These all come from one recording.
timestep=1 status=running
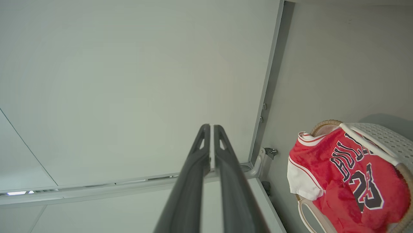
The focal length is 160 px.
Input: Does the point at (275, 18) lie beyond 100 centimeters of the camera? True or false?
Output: false
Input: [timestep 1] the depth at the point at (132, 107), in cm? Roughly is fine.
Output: around 73 centimeters
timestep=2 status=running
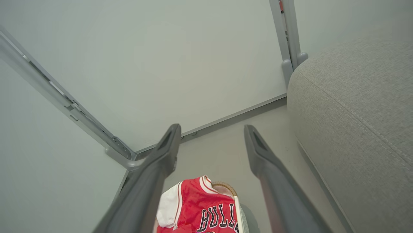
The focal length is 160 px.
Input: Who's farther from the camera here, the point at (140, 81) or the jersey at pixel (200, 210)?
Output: the point at (140, 81)
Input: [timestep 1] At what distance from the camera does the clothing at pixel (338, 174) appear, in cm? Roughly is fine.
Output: around 38 centimeters
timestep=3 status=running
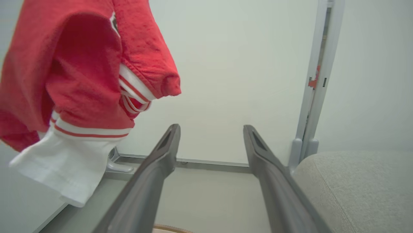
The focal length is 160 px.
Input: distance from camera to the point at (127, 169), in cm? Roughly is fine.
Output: around 80 centimeters
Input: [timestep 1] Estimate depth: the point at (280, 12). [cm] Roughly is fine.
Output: around 61 centimeters
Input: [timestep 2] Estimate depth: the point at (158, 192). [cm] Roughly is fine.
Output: around 7 centimeters
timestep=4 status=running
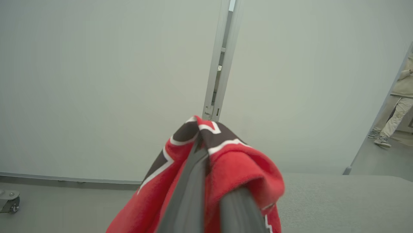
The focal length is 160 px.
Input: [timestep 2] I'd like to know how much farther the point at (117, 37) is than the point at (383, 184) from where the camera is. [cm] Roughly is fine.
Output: around 42 centimeters
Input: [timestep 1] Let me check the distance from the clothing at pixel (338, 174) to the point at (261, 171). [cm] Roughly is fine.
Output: around 68 centimeters
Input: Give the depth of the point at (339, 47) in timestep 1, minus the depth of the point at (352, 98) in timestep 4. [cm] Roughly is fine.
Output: -39 centimeters
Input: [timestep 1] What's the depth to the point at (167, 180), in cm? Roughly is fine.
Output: around 89 centimeters
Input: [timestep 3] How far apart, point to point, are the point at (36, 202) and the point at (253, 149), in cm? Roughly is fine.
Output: around 81 centimeters
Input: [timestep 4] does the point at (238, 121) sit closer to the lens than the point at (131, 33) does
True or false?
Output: false
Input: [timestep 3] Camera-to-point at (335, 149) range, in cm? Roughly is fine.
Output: around 69 centimeters
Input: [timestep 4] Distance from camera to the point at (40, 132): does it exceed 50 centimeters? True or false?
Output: true
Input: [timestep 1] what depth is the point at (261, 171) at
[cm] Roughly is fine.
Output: around 102 centimeters
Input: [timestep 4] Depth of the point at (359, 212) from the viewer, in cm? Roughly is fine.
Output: around 43 centimeters
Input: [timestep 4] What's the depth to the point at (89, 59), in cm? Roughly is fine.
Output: around 59 centimeters
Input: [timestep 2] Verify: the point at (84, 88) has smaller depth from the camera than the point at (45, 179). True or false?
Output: false
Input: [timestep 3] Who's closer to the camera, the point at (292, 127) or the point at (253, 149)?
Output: the point at (253, 149)
